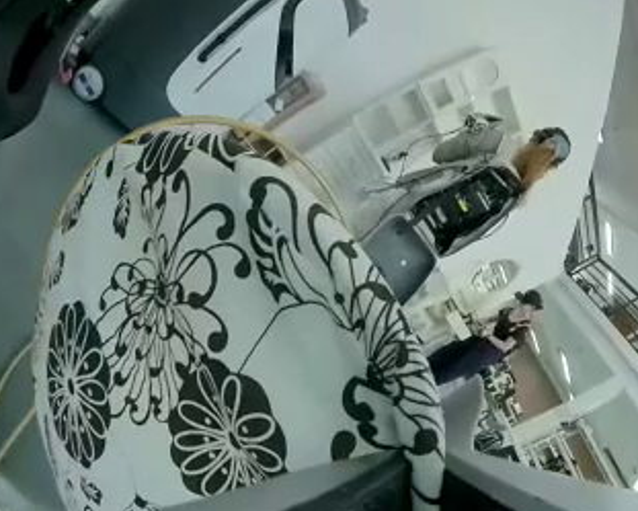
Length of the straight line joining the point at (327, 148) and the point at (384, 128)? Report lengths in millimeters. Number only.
560

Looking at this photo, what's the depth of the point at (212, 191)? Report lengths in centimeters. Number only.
14.9

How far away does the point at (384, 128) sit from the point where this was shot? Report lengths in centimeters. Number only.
217.9

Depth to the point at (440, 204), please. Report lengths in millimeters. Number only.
1056

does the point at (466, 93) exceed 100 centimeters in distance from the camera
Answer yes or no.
Yes.

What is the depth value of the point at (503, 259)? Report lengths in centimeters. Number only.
278.4

